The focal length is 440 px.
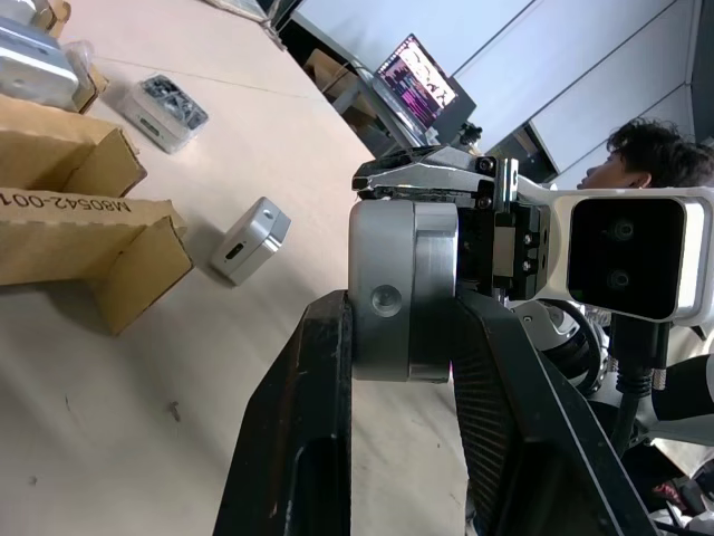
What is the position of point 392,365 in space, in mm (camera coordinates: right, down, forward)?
(8, 21, 98)

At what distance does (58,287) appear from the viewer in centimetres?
16.9

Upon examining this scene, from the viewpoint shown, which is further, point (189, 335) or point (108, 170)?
point (189, 335)

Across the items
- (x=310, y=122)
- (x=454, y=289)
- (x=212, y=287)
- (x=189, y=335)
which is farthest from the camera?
(x=310, y=122)

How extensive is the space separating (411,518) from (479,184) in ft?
0.625

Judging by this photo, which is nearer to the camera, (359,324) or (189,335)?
(359,324)

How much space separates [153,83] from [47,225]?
17.9cm

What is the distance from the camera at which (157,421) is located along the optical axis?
166 millimetres

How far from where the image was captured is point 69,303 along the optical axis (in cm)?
16.9

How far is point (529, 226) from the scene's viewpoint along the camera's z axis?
0.504 ft

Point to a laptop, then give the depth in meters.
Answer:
[418, 89], 1.597 meters

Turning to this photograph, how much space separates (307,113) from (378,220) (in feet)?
1.714

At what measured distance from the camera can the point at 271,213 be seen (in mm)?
246

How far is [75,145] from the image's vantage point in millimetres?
172

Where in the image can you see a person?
(642, 156)

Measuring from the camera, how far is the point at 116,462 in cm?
14.6

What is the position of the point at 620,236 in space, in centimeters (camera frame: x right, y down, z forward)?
(8.4, -1.1, 14.0)

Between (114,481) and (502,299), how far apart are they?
0.470 ft

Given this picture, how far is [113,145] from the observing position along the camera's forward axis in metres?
0.175
